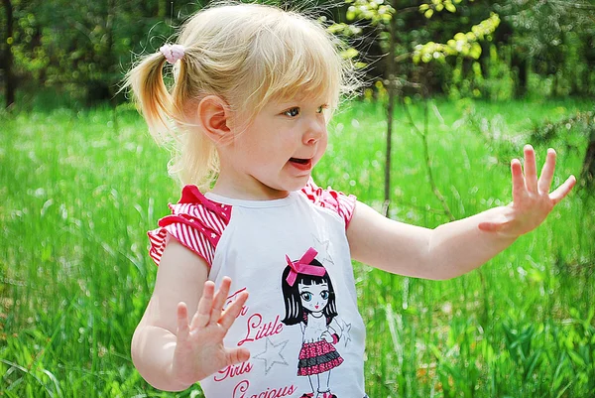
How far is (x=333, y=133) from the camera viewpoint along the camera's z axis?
21.7ft

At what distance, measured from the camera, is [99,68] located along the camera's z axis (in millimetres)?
11953

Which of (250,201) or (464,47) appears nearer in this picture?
(250,201)

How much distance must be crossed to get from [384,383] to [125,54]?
400 inches

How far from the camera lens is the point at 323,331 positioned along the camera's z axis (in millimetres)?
1552

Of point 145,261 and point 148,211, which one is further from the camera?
point 148,211

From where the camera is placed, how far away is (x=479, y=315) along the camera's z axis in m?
2.75

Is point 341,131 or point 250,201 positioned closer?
point 250,201

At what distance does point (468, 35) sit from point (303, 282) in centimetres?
154

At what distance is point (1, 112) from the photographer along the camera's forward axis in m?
8.52

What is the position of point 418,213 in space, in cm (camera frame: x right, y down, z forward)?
(56, 7, 366)

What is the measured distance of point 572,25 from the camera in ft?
8.77

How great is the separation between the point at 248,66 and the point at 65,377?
1.18 metres

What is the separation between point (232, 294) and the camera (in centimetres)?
150

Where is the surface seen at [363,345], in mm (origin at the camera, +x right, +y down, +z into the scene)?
(140, 311, 1670)

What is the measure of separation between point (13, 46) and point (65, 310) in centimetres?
1054

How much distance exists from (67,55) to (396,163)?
8.67 m

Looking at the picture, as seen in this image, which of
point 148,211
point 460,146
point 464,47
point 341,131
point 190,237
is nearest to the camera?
point 190,237

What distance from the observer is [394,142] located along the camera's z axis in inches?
253

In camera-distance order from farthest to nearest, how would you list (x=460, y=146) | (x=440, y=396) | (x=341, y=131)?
(x=341, y=131), (x=460, y=146), (x=440, y=396)

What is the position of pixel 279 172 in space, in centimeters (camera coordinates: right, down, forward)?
(-4, -5, 159)

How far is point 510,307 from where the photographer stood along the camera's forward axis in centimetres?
283

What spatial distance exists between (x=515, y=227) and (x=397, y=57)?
152 cm
